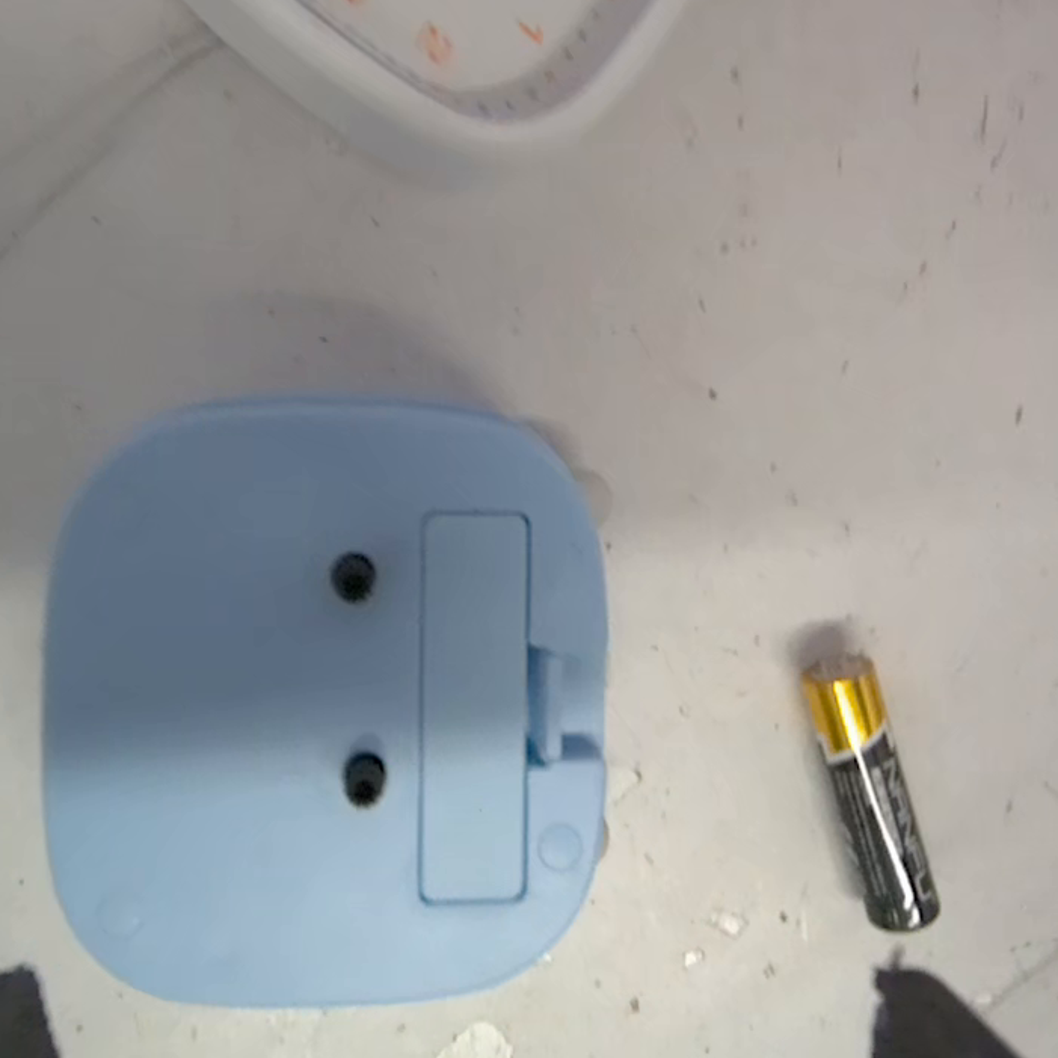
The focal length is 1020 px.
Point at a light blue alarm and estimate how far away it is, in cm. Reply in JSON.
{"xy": [329, 572], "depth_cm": 16.0}
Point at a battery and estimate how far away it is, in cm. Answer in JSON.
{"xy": [842, 679], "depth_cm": 19.7}
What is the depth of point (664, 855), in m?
0.204
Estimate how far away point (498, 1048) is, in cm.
20.1
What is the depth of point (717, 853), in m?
0.206
